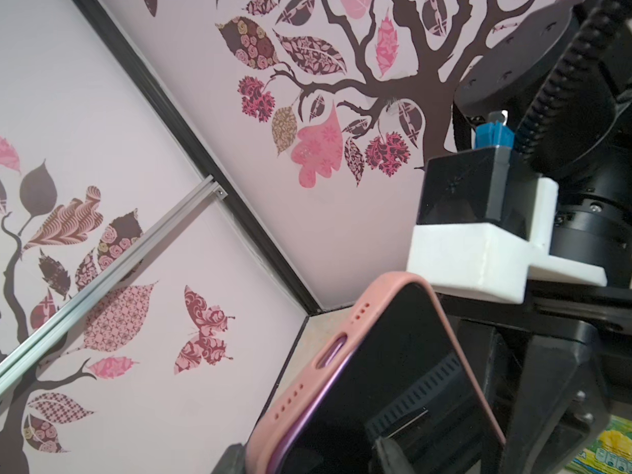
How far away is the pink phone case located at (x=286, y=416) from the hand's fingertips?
0.020 m
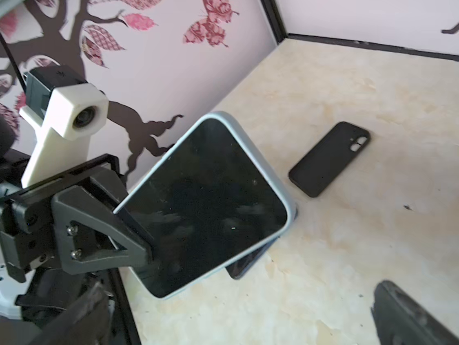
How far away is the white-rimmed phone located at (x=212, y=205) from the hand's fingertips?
0.073 m
